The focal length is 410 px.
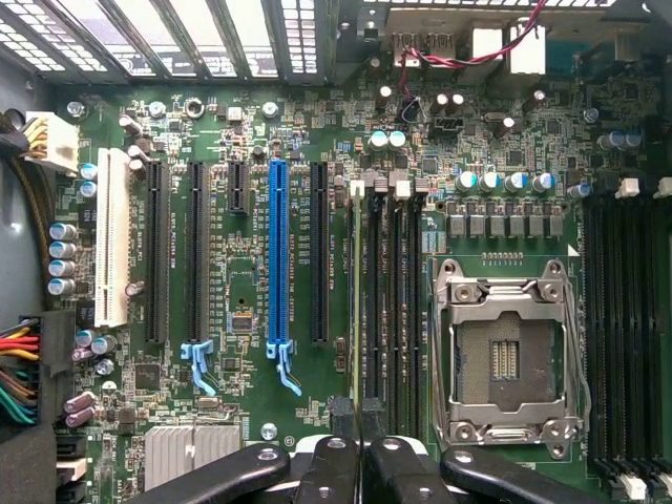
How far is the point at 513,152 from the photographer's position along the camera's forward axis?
8.72 inches

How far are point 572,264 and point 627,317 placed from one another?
0.130 feet

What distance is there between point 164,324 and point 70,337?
47mm

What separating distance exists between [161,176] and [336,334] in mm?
119

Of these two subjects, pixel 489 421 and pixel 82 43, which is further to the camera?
pixel 489 421

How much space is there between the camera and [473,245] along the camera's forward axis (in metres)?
0.22

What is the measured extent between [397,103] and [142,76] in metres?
0.13

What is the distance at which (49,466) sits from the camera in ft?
0.59

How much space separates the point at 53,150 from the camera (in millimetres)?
195

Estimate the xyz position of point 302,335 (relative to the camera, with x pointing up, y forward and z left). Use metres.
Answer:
(-0.041, 0.215, 0.017)

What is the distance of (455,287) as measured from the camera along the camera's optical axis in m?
0.21

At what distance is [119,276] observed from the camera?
0.20m

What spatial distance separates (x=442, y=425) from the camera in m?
0.21

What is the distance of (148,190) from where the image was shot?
8.10 inches

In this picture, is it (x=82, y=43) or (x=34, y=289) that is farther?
(x=34, y=289)

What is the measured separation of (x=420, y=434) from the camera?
212 mm

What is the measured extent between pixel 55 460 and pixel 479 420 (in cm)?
20.2

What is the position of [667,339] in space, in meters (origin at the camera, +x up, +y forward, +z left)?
(-0.045, 0.222, -0.180)

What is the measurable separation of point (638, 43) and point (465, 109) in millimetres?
89

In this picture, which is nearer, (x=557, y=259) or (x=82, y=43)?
(x=82, y=43)

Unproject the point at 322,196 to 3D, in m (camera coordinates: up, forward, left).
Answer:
(0.031, 0.212, 0.006)
